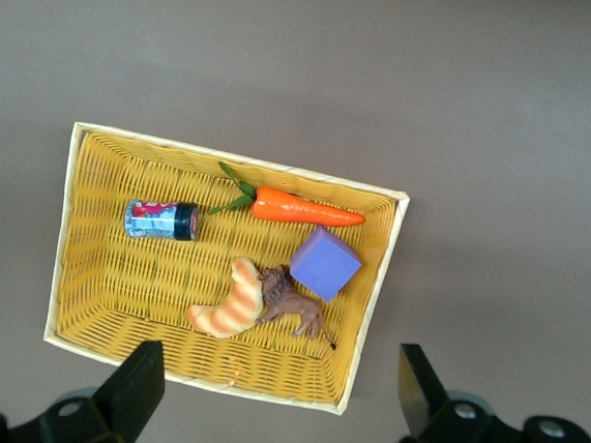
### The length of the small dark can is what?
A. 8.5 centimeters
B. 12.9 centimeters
A

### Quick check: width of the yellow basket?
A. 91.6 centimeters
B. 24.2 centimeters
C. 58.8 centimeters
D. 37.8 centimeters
D

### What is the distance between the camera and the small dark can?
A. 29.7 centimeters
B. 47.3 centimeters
B

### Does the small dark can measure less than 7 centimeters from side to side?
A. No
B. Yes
B

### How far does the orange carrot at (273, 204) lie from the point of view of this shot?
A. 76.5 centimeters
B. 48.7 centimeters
B

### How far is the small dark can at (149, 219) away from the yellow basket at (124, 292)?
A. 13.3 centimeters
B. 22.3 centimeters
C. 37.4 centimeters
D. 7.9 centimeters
A

